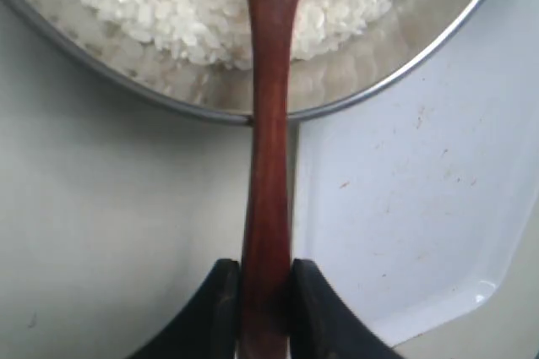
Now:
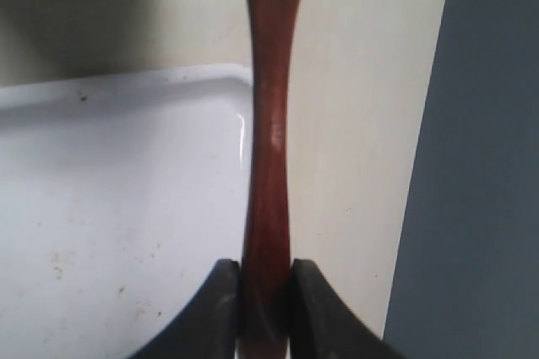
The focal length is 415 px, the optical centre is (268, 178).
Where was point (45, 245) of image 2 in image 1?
[422, 96]
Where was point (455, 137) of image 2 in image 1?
out of view
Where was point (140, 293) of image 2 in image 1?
[455, 157]
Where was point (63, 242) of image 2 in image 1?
[431, 98]
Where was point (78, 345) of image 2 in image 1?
[407, 184]
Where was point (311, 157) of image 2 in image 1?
out of view
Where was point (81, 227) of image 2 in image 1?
[445, 88]
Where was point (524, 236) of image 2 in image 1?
out of view
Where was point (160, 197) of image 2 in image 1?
[499, 76]
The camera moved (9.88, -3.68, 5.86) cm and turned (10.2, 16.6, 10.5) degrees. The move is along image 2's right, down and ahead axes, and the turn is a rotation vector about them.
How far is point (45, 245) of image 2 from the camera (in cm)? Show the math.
Same point in image 1: (422, 96)
Lens distortion: small
With the camera's turn undone = (422, 96) rotated by (-10.2, -16.6, -10.5) degrees = (284, 160)
Disparity in x = 284 - 45 = 239 px
Pixels from centre = 284 - 268 = 16 px
Depth = (focal length * move right - pixels from centre * move ahead) / disparity = (415 * 9.88 - 16 * 5.86) / 239 = (4100.2 - 93.76) / 239 = 4006.44 / 239 = 16.8 cm
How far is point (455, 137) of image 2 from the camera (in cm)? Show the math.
Same point in image 1: out of view, so can't triangulate
Depth ≈ 37.0 cm
